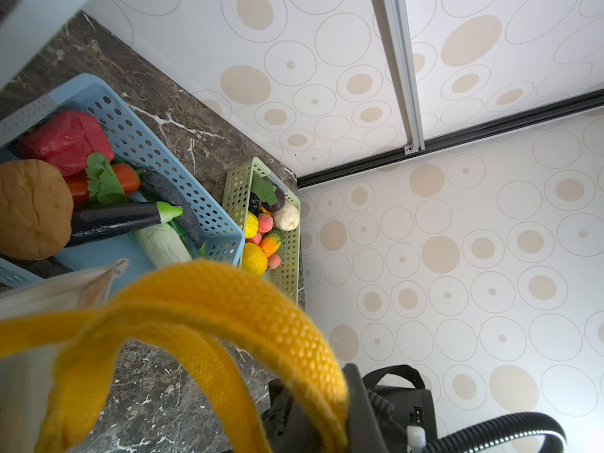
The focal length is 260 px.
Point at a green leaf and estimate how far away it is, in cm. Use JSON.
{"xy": [263, 189], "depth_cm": 56.3}
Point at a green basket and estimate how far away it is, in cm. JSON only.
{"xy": [284, 276], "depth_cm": 66.6}
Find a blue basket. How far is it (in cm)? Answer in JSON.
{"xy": [84, 93], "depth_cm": 29.9}
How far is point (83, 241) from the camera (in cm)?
29.9
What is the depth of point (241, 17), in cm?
42.8
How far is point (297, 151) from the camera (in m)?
0.824
